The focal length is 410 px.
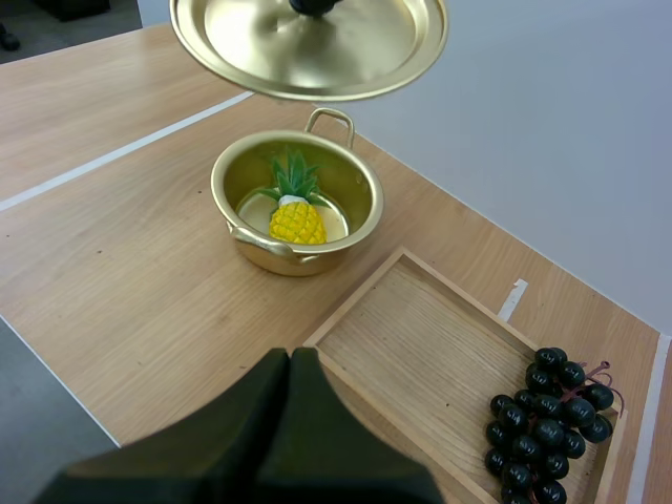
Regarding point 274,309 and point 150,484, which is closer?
point 150,484

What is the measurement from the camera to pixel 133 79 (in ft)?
1.793

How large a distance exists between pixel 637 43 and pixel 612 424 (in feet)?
1.075

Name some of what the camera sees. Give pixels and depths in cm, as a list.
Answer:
- wooden tray (421, 352): 37.9 cm

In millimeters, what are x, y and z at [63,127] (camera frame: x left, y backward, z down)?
(319, -467, -149)

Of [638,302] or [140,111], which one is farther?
[140,111]

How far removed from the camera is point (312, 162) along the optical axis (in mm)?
451

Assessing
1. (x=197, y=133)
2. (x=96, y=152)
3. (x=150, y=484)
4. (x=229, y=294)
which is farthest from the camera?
(x=197, y=133)

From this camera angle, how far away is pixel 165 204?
431mm

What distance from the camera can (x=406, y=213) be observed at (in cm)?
49.8

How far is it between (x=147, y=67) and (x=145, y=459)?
25.23 inches

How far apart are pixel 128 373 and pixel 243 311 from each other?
0.105 m

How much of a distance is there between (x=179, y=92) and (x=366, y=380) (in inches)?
17.86

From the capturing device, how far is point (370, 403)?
0.325 meters

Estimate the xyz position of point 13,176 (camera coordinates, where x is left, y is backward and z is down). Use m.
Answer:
(0.333, -0.412, -0.081)

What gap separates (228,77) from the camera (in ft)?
0.722

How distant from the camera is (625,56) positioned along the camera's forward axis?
344mm

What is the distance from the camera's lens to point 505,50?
398mm
